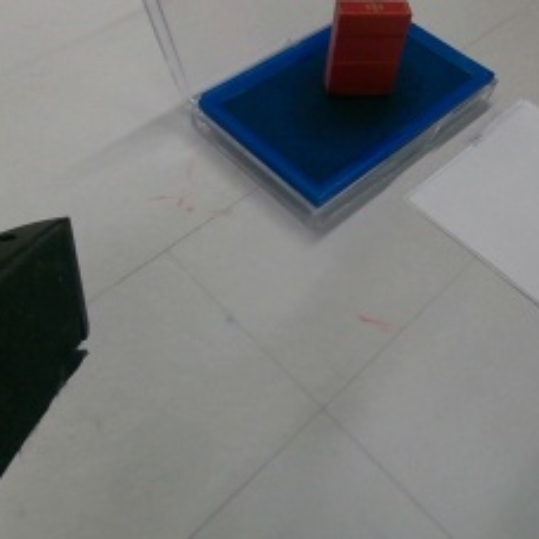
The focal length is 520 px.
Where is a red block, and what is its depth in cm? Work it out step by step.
Pixel: (365, 43)
Edge pixels: (332, 42), (400, 51)
Span in pixels = √((400 - 332)² + (51 - 42)²) = 69 px
Actual span ≈ 3.1 cm
Distance from the camera = focal length × actual span / span in pixels = 520 × 3.1 / 69 = 23.4 cm
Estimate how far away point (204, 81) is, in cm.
27.1
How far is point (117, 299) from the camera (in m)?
0.203
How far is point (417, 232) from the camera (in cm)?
23.0
